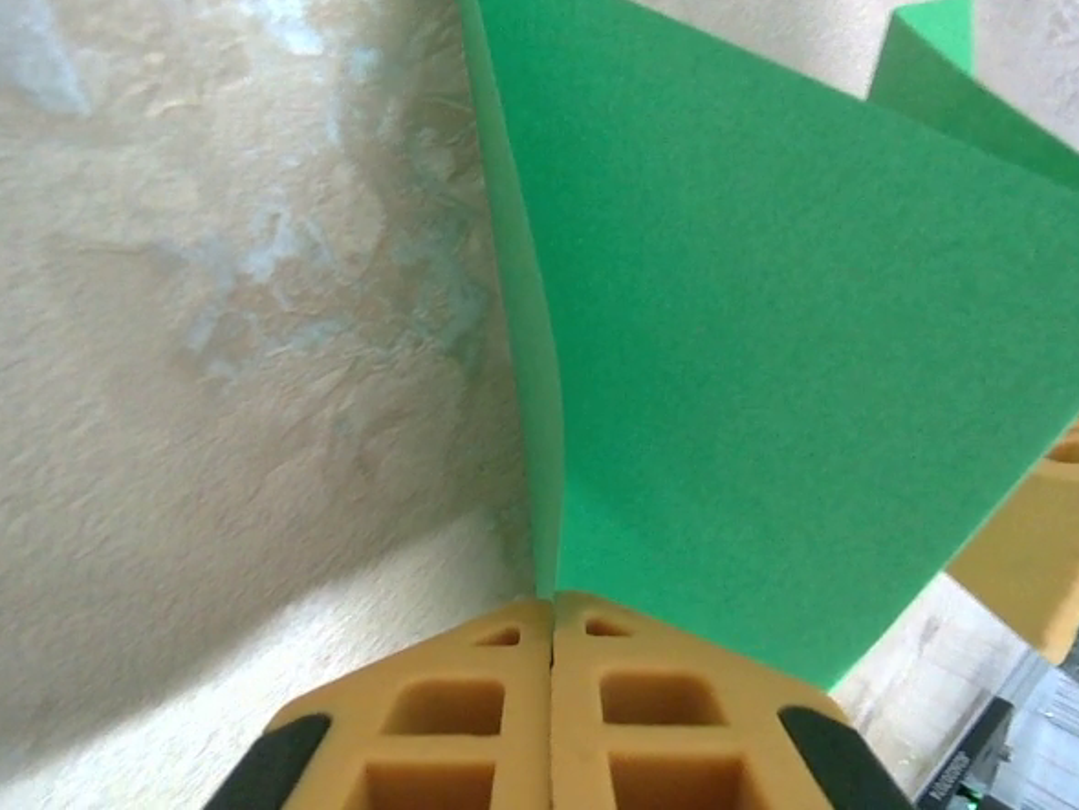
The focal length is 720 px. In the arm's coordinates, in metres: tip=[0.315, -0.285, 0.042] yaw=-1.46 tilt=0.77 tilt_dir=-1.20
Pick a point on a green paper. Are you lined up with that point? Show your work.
Green paper: pixel (825, 316)
Where the gripper would land if lowered vertically: (441, 554)
Error right in the image ≈ 0.026 m
Error up in the image ≈ 0.041 m
Image right, in the arm's axes = (cos(yaw), sin(yaw)) = (cos(-1.46), sin(-1.46)) = (0.111, -0.994)
Image up, in the arm's axes = (-sin(yaw), cos(yaw)) = (0.994, 0.111)
Move = error right × image right + error up × image up = 0.026 × (0.111, -0.994) + 0.041 × (0.994, 0.111) = (0.044, -0.021) m
Goal = tip + move = (0.315, -0.285) + (0.044, -0.021) = (0.359, -0.306) m
Length of the move = √(0.044² + (-0.021)²) = 0.049 m
Lined up (within 0.02 m)? 0.049 ≥ 0.02, so no
